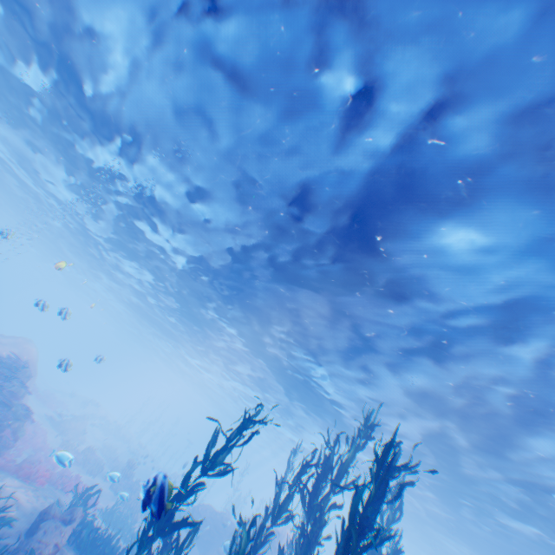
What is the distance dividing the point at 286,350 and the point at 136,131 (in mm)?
13876

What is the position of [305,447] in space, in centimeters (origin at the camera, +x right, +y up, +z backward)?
(338, -2046, -3331)

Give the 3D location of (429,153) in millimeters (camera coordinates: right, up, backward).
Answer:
(3381, 2745, -6164)

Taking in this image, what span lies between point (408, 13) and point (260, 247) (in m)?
8.37

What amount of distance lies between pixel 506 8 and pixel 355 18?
2445 millimetres

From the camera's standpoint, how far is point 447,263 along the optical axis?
7.64m

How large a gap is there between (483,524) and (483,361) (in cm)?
1761

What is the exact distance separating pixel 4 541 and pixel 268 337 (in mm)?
12836

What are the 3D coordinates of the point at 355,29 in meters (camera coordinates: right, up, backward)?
(1.55, 4.90, -5.47)

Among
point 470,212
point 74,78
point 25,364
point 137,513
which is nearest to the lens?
point 470,212

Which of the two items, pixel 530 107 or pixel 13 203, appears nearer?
pixel 530 107

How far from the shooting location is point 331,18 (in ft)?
18.3

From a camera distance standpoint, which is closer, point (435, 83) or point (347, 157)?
point (435, 83)

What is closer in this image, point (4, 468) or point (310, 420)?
point (4, 468)

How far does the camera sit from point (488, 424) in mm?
11219

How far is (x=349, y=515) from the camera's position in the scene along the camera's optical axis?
468 centimetres

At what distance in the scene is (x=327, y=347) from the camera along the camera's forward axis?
1441cm

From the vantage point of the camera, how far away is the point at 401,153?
6.48m

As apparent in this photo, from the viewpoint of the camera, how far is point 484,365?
930 cm

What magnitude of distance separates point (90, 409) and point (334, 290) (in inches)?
1626

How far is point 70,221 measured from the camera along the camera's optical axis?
25.7 meters

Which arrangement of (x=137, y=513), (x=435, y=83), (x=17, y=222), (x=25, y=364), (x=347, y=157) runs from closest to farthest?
1. (x=435, y=83)
2. (x=347, y=157)
3. (x=25, y=364)
4. (x=137, y=513)
5. (x=17, y=222)

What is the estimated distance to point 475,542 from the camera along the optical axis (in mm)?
21531
